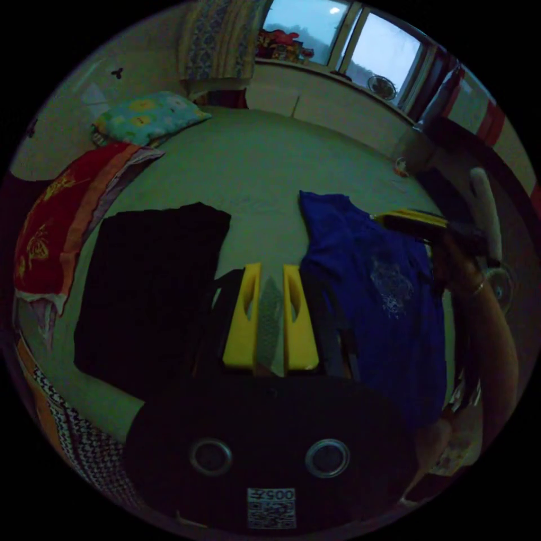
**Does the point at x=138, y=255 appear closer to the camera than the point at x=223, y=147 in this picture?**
Yes

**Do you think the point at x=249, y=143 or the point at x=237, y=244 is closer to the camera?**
The point at x=237, y=244

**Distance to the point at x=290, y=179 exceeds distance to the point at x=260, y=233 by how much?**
14.4 centimeters

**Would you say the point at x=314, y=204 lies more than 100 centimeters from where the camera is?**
No

